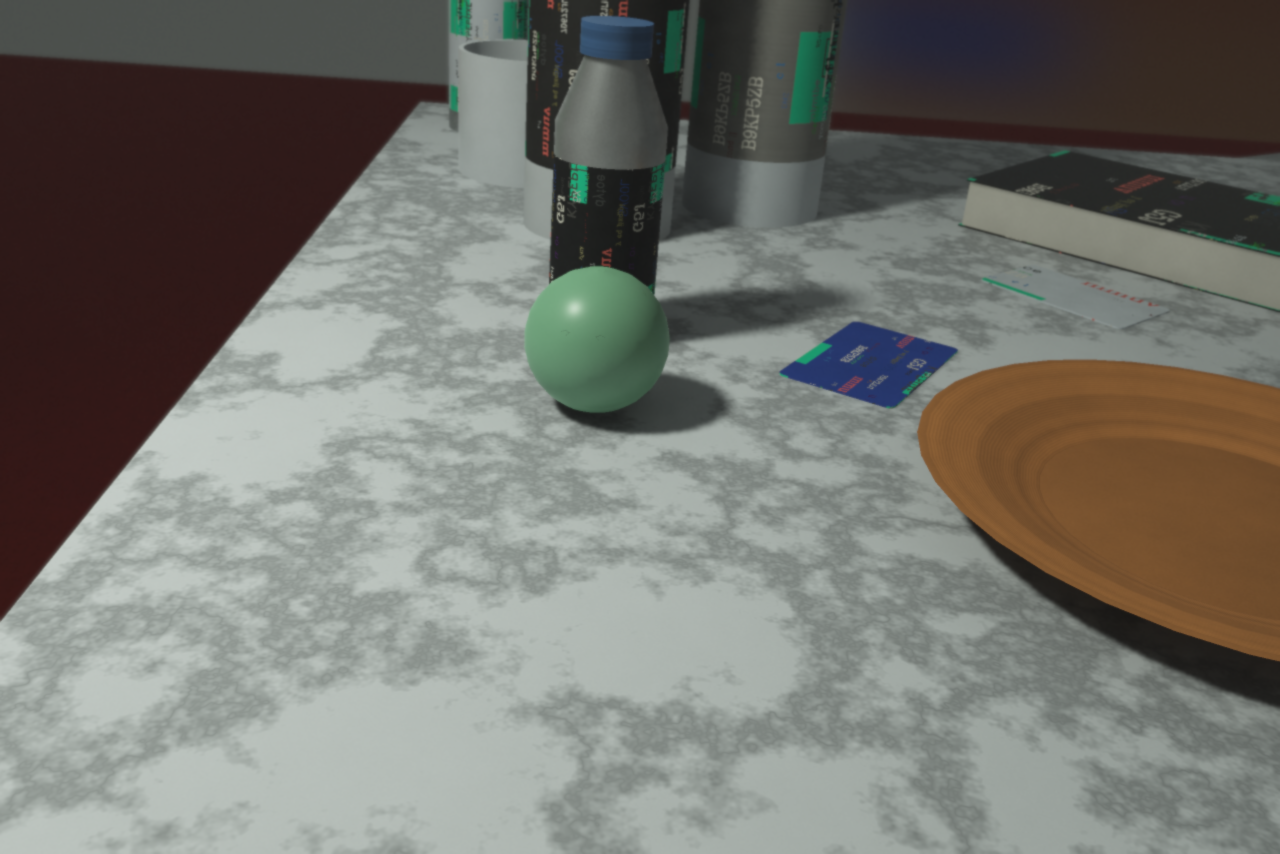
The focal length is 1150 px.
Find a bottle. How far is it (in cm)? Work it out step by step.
Location: (609, 156)
Edge pixels: (554, 150), (664, 158)
Size in the image = √((664 − 554)² + (158 − 150)²) = 110 px
Actual size ≈ 4.6 cm
Depth = focal length × actual size ÷ size in the image = 1150 × 4.6 ÷ 110 = 48.1 cm
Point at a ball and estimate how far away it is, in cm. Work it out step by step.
Location: (596, 339)
Edge pixels: (545, 288), (648, 390)
Size in the image = √((648 − 545)² + (390 − 288)²) = 145 px
Actual size ≈ 5.5 cm
Depth = focal length × actual size ÷ size in the image = 1150 × 5.5 ÷ 145 = 43.6 cm
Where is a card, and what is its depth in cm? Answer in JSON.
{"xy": [870, 364], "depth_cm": 52.0}
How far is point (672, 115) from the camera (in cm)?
63.9
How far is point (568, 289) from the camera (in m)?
0.430
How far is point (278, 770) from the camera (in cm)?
27.1
